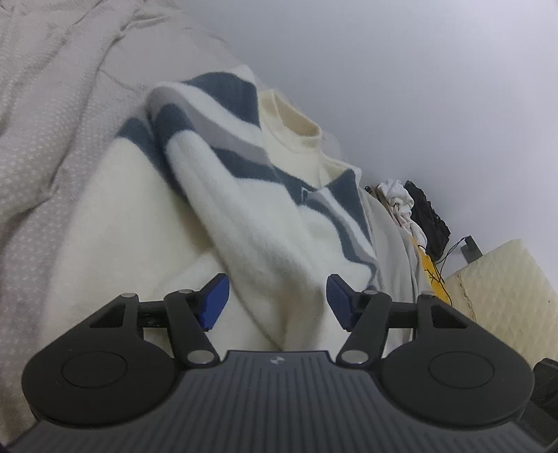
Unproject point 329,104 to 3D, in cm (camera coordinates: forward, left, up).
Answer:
(109.6, -24.4, 53.2)

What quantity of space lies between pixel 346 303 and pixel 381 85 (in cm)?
118.0

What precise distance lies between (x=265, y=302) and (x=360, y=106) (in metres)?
1.121

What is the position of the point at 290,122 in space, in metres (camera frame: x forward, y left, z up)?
(0.525, -0.031, 0.207)

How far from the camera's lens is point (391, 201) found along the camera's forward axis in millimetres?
1060

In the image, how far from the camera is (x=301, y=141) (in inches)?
20.54

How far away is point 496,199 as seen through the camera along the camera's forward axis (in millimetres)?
1115

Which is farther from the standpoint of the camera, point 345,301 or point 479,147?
point 479,147

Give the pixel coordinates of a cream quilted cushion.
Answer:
(499, 279)

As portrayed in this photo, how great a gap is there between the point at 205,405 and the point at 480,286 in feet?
3.565

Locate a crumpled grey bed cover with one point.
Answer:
[52, 139]

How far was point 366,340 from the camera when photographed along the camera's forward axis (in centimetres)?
6.7

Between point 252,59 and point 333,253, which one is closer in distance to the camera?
point 333,253

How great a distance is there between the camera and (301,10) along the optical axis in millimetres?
877

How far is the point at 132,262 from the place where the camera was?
14.3cm

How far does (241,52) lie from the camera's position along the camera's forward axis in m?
1.032

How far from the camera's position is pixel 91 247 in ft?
0.408

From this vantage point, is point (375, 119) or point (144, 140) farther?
point (375, 119)

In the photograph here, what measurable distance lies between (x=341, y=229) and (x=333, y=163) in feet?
0.851

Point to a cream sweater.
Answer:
(244, 216)
